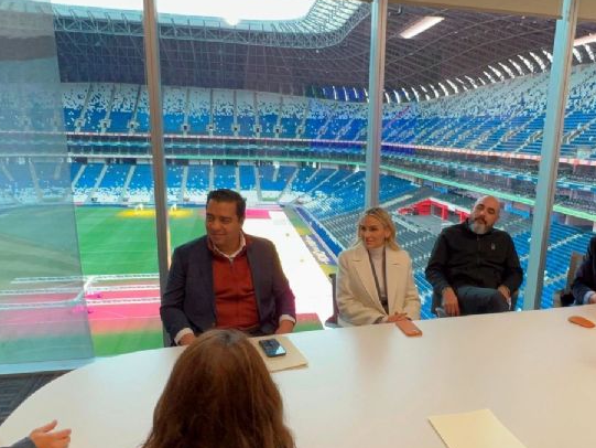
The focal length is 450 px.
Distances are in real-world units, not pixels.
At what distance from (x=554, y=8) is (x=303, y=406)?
11.1ft

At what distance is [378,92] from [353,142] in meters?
0.52

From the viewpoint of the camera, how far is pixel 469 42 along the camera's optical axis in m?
4.09

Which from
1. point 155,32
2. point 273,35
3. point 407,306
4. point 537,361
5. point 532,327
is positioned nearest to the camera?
point 537,361

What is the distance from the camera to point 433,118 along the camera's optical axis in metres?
4.52

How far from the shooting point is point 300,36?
12.4 ft

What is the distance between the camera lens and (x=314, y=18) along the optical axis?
3581 millimetres

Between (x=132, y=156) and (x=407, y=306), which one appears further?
(x=132, y=156)

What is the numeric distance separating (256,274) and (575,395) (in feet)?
4.96

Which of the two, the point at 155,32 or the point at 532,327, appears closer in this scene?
the point at 532,327

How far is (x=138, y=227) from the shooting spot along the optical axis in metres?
4.45

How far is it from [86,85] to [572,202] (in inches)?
162

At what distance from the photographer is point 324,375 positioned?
1628 mm

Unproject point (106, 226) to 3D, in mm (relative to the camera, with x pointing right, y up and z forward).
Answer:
(-2563, -58, 6525)

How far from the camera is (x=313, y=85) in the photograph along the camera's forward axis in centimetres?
402

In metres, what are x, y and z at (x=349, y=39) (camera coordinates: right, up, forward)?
(0.43, 1.45, 3.61)

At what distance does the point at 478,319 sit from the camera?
215cm

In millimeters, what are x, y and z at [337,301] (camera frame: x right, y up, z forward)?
(241, -454, 2578)

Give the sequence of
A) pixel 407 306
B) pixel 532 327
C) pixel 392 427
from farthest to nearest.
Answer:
pixel 407 306
pixel 532 327
pixel 392 427

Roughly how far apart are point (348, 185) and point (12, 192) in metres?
2.59

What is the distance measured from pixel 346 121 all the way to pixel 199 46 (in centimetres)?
128

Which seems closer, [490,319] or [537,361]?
[537,361]

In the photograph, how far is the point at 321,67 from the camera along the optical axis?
13.0 feet
